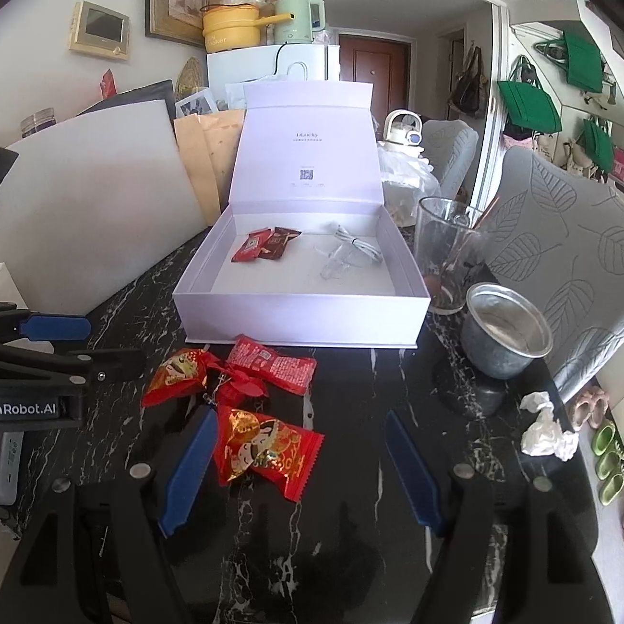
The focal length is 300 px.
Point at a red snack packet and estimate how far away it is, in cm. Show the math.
Pixel: (290, 373)
Edge pixels: (231, 352), (311, 378)
Size in the image = sqrt((311 - 231)**2 + (378 - 352)**2) = 84 px
Physical size ~ 7.4 cm
Distance from the camera = focal length * physical size / size in the image = 300 * 7.4 / 84 = 26.4 cm
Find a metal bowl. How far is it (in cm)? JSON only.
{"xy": [506, 332], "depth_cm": 26.1}
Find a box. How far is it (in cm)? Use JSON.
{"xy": [306, 163], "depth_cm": 39.5}
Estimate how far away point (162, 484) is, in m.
0.07
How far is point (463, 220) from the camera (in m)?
0.28
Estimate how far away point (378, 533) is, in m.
0.16
